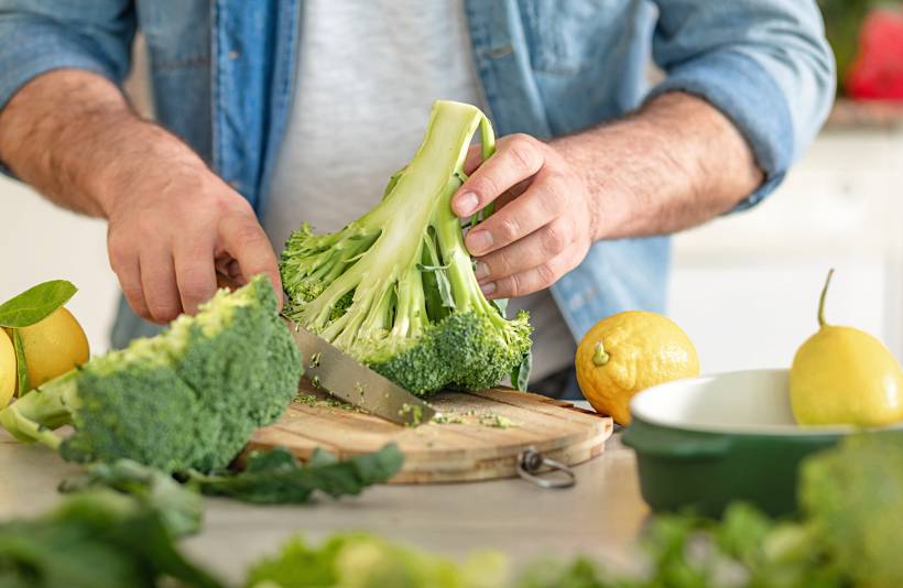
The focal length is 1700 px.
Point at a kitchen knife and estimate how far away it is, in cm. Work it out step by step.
Location: (350, 377)
Endpoints: (216, 278), (421, 423)
Apparent size = sqrt((421 - 216)**2 + (423 - 278)**2) = 251 px
Real size ~ 15.8 cm
Depth = focal length * real size / apparent size = 1700 * 15.8 / 251 = 107.0 cm
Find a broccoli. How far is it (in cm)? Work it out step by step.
Location: (410, 275)
Endpoints: (410, 390), (434, 106)
Apparent size = sqrt((434 - 410)**2 + (390 - 106)**2) = 285 px
Real size ~ 18.5 cm
Depth = focal length * real size / apparent size = 1700 * 18.5 / 285 = 110.4 cm
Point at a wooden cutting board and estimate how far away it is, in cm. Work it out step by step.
Location: (447, 442)
Endpoints: (256, 435), (609, 435)
Apparent size = 609 - 256 = 353 px
Real size ~ 21.1 cm
Depth = focal length * real size / apparent size = 1700 * 21.1 / 353 = 101.6 cm
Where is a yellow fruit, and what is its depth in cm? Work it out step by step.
Location: (631, 359)
Endpoints: (579, 383), (685, 334)
Apparent size = sqrt((685 - 579)**2 + (383 - 334)**2) = 117 px
Real size ~ 7.4 cm
Depth = focal length * real size / apparent size = 1700 * 7.4 / 117 = 107.5 cm
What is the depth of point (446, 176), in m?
1.105
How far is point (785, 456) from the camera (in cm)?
84.5
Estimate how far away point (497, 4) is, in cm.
133.5
